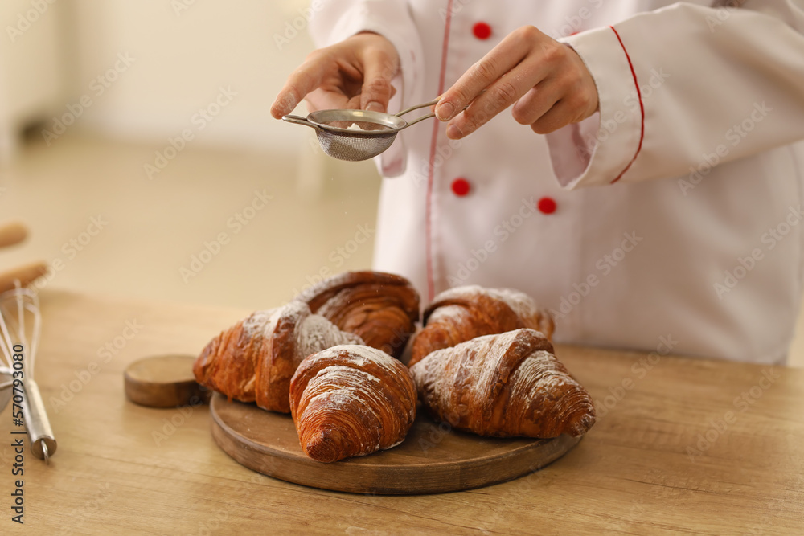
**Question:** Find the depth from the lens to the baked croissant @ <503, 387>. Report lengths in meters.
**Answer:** Roughly 0.808 meters

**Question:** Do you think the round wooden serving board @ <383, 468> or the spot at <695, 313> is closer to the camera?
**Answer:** The round wooden serving board @ <383, 468>

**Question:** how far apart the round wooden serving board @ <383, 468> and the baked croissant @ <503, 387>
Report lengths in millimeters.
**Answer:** Roughly 100 millimeters

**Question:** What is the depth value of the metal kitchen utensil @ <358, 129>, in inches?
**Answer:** Roughly 32.5 inches

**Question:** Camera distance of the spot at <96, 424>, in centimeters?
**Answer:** Roughly 87.0 centimeters

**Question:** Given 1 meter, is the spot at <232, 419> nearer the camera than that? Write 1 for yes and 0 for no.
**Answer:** 1

